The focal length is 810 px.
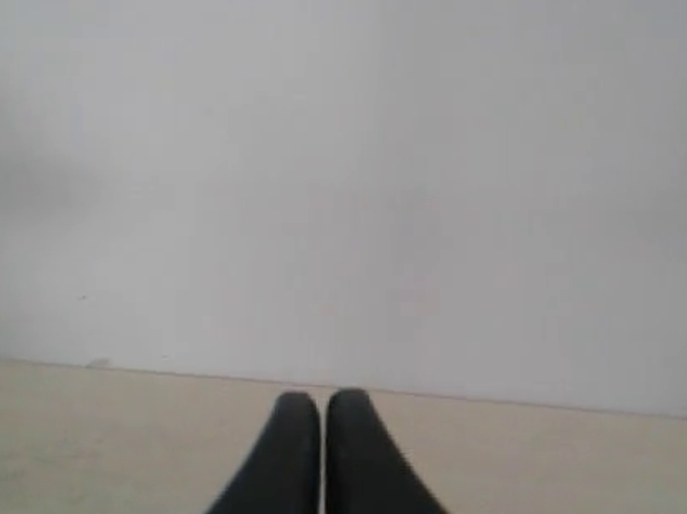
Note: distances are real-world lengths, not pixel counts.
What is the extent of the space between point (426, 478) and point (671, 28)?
0.370 m

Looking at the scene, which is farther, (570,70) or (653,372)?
(653,372)

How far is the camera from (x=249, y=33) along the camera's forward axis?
1.996 feet

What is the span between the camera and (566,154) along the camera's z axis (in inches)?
24.74

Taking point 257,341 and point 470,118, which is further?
point 257,341

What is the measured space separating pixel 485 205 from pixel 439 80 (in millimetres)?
107

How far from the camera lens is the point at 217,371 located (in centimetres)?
71.8

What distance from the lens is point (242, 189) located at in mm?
654

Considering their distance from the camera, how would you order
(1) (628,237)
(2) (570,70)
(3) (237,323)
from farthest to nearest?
1. (3) (237,323)
2. (1) (628,237)
3. (2) (570,70)

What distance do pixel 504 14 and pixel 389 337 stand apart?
10.94 inches

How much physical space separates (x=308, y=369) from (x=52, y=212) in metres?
0.253

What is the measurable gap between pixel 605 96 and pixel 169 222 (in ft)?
1.166

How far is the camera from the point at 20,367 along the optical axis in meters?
0.722

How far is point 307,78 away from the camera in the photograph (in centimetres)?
61.8

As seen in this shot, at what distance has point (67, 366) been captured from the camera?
0.729 m

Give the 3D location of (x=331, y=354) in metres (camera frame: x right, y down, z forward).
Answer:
(-0.010, 0.084, 0.705)

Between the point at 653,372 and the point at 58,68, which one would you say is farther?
the point at 653,372

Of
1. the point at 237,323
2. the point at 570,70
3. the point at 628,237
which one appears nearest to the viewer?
the point at 570,70

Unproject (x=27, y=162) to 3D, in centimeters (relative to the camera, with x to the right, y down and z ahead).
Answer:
(-25.6, -7.7, 65.7)

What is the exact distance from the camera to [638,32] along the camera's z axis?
0.593m

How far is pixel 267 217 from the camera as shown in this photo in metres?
0.662

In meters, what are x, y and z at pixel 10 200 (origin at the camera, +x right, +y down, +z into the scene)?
(-0.274, -0.047, 0.670)

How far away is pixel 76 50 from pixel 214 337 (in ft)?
0.858
